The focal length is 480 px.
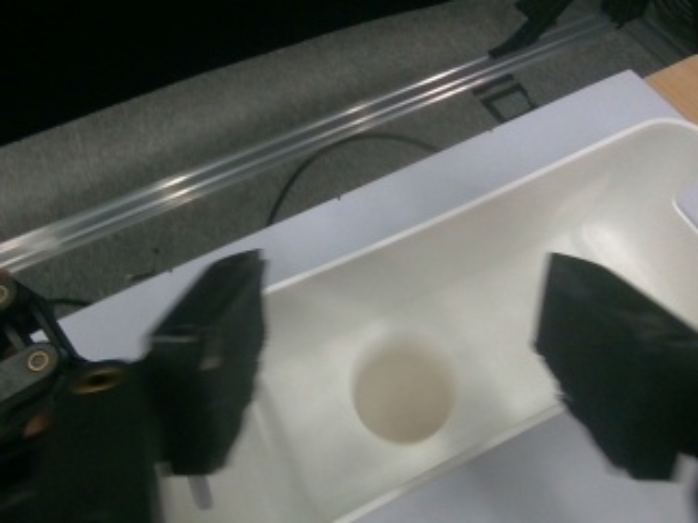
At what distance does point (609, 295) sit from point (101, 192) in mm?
1305

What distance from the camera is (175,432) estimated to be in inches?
2.91

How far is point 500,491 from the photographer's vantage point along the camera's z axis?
245mm

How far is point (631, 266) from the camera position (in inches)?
11.14

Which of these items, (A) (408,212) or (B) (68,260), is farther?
(B) (68,260)

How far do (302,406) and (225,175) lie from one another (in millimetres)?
979

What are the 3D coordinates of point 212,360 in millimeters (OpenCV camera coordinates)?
(-21, 15, 73)

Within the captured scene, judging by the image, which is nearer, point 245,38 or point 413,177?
point 413,177

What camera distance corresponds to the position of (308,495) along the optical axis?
0.254 meters

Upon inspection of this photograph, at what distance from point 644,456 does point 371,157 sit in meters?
1.132

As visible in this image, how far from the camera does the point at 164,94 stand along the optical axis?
51.33 inches

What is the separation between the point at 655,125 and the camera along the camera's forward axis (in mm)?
224

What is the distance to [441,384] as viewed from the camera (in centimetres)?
27.2

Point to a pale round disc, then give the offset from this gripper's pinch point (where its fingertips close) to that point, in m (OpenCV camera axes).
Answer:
[402,393], offset (0.021, 0.069, 0.160)

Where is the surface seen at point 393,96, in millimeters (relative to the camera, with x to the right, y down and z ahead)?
(117, -429, 1231)

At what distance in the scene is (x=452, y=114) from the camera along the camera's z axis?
120.3 centimetres

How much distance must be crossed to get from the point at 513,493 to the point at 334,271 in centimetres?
15.2

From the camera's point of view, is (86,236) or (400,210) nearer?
(400,210)

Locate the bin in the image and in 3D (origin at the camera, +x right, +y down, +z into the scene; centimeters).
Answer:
(502, 284), at (9.5, 1.4, 29.1)
